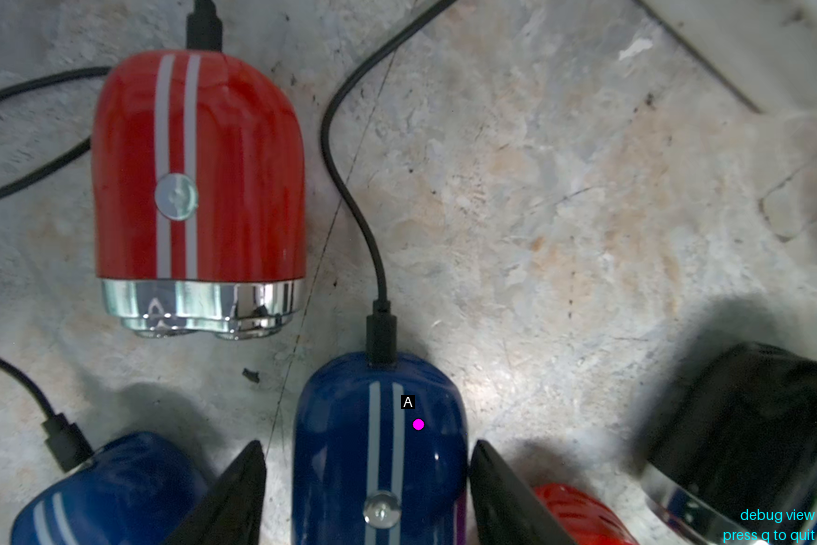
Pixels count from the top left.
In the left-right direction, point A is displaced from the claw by 0.6 inches right.
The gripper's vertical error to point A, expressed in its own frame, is 0.6 inches up.
